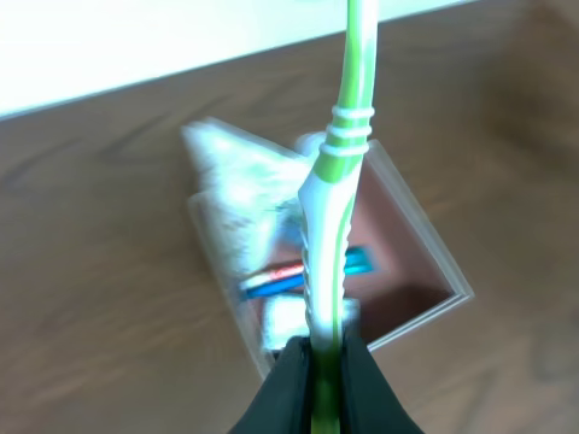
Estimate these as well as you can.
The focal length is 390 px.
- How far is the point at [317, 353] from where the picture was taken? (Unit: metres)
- ~0.086 m
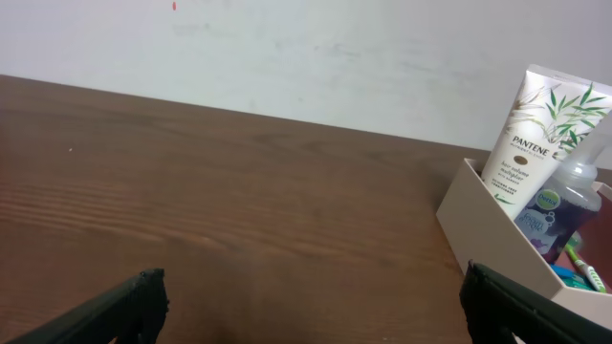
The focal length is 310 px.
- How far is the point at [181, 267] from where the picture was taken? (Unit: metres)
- ~0.288 m
